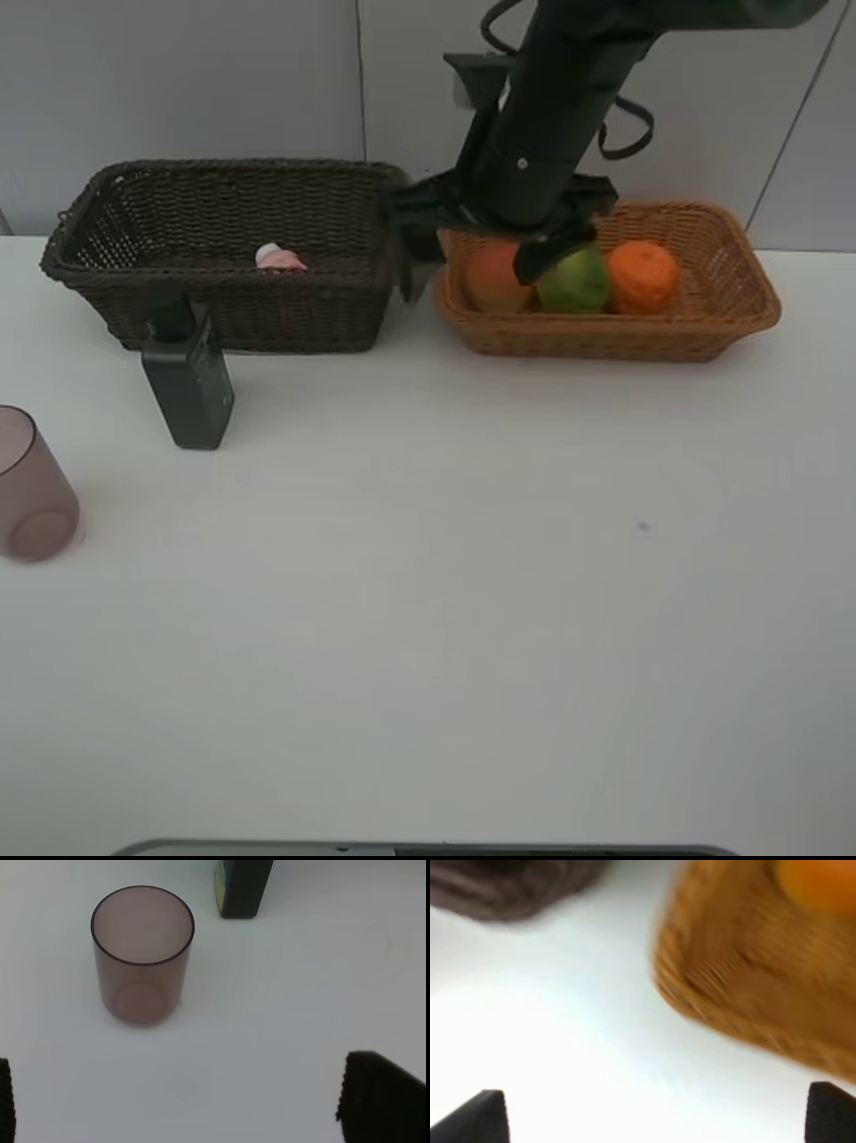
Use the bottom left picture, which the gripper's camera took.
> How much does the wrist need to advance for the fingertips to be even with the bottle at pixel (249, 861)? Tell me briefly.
Something like 29.7 cm.
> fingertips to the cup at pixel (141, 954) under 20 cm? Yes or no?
No.
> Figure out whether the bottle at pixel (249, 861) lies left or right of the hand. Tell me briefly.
The bottle at pixel (249, 861)? right.
